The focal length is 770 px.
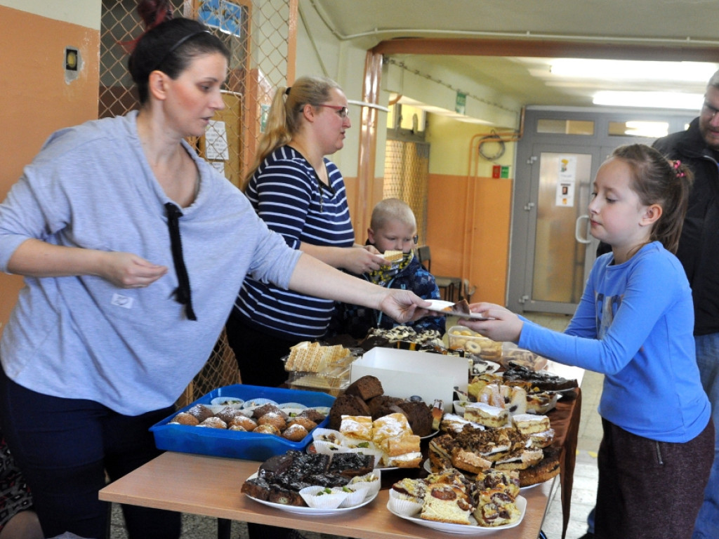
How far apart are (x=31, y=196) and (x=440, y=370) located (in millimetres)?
1295

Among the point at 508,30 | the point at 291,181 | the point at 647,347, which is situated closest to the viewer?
the point at 647,347

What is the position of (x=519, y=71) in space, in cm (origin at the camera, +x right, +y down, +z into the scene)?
(164, -203, 791)

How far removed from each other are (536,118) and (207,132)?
8100 millimetres

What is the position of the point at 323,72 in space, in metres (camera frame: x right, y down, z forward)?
(-0.24, -1.33, 5.21)

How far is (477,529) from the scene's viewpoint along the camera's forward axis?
149 centimetres

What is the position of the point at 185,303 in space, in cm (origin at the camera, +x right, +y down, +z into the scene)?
(-40, 8, 177)

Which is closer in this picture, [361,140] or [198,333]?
[198,333]

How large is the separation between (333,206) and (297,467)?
1243 mm

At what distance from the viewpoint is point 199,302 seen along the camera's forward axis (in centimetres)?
181

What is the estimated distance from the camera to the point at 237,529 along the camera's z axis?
3.50 m

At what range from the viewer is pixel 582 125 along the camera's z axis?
1125cm

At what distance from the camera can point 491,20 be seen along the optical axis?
5.22m

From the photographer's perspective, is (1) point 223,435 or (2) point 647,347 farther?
(2) point 647,347

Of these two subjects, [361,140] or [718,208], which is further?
[361,140]

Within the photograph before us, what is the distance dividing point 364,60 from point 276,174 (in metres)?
3.43

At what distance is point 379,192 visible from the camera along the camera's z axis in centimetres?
637

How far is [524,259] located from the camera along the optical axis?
453 inches

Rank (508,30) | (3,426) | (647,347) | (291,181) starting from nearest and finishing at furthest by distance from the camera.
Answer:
(3,426) < (647,347) < (291,181) < (508,30)

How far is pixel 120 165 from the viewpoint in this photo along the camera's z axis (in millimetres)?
1704

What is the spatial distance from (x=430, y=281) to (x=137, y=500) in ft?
6.31

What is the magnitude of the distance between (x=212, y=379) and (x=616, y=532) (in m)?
2.54

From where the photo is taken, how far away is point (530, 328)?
2055mm
